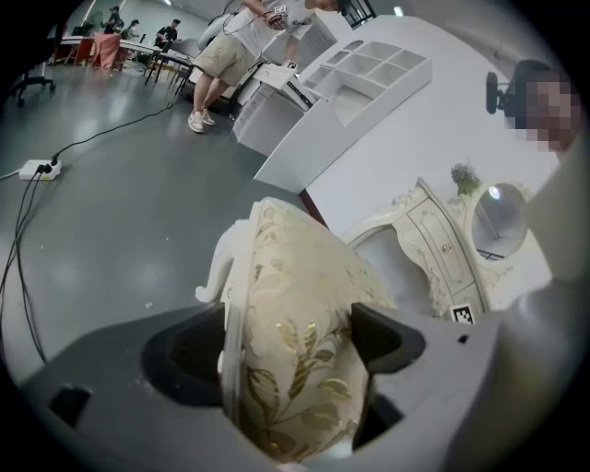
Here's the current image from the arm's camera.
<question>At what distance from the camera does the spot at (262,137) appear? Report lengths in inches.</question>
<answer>50.4 inches.</answer>
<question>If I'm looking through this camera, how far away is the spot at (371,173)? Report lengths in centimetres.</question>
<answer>100.2 centimetres.</answer>
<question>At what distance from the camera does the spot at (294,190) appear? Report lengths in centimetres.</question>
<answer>138.2 centimetres.</answer>
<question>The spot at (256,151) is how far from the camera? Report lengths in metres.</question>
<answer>1.398 metres.</answer>
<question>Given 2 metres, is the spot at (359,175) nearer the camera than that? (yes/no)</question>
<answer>Yes.</answer>
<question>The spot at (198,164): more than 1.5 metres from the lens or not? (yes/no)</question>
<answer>No.</answer>
